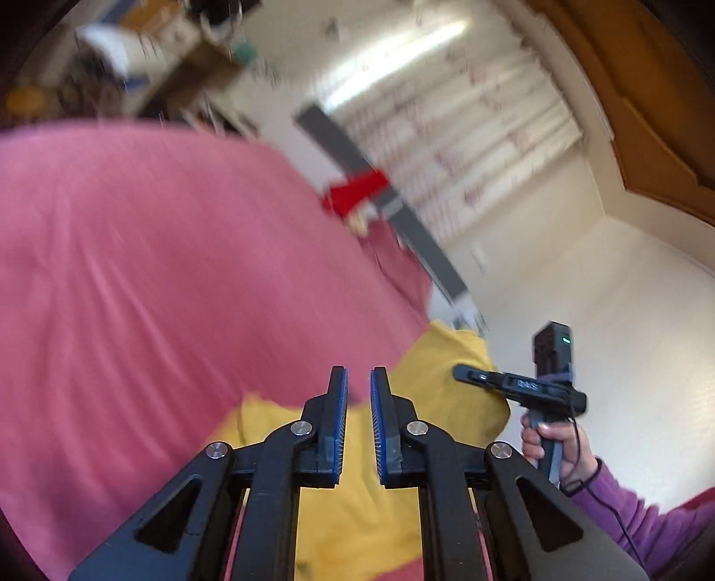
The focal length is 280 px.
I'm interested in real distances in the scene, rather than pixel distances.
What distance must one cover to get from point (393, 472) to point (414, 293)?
1.824m

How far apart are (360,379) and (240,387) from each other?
32.8 centimetres

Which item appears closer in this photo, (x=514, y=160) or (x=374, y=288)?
(x=374, y=288)

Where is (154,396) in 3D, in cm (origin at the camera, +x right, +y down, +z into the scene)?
(-21.0, 9.5, 21.5)

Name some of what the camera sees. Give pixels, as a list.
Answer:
- yellow cloth (452, 380)

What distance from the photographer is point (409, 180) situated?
179.1cm

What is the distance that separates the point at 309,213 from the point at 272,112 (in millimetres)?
1044

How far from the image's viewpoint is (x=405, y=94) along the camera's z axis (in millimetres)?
1477

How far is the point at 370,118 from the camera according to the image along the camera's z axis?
156.5 cm

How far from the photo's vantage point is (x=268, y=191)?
2.884 ft

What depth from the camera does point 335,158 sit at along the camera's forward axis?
1670 millimetres

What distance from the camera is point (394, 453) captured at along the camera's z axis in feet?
0.241

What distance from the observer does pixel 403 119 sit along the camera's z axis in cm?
156.7

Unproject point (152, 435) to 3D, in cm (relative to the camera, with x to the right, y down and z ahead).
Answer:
(-19.7, 12.7, 18.7)

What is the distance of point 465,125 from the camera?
157.8 centimetres

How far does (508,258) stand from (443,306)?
0.744m

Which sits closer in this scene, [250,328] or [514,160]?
[250,328]

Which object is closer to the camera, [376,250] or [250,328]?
[250,328]
